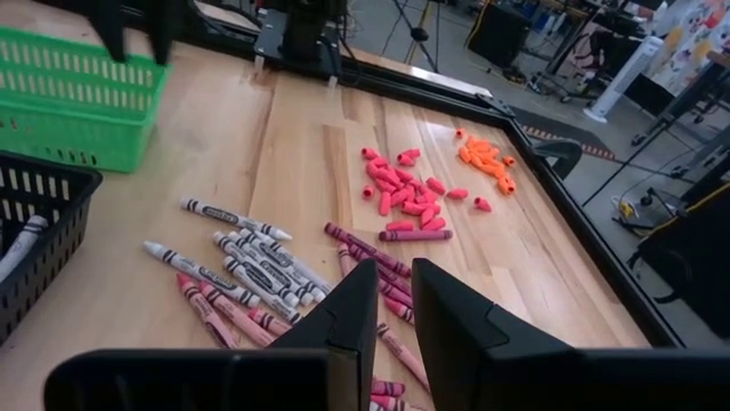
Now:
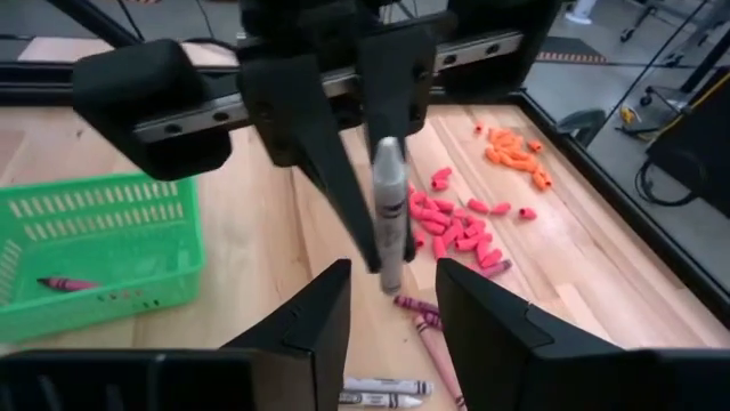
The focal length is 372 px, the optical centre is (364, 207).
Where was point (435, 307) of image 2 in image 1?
[362, 241]
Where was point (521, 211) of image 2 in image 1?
[476, 200]
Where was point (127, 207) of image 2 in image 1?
[99, 82]
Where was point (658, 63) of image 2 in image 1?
[664, 172]
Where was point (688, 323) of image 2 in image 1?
[611, 327]
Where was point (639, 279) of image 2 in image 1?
[577, 284]
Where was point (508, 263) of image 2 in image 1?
[449, 233]
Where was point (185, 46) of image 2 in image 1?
[211, 7]
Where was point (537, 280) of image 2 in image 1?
[474, 255]
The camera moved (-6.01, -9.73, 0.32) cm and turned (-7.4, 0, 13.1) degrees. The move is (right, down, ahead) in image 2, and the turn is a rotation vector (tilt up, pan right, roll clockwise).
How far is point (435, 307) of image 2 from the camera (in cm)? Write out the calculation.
In image 1: (362, 241)
Lens distortion: small
With the camera's turn undone = (362, 241) rotated by (7.4, 0, -13.1) degrees = (364, 193)
Parallax in y = 193 - 307 = -114 px
Pixels from centre = 193 - 207 = -14 px
Depth = (focal length * move down - pixels from centre * move ahead) / parallax = (372 * (-9.73) - (-14) * 0.32) / (-114) = (-3619.56 - (-4.48)) / (-114) = -3615.08 / (-114) = 31.7 cm
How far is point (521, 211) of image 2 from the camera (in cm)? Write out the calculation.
In image 1: (476, 200)
Lens distortion: small
With the camera's turn undone = (476, 200) rotated by (7.4, 0, -13.1) degrees = (468, 126)
Parallax in y = 126 - 211 = -85 px
Pixels from centre = 126 - 207 = -81 px
Depth = (focal length * move down - pixels from centre * move ahead) / parallax = (372 * (-9.73) - (-81) * 0.32) / (-85) = (-3619.56 - (-25.92)) / (-85) = -3593.64 / (-85) = 42.3 cm
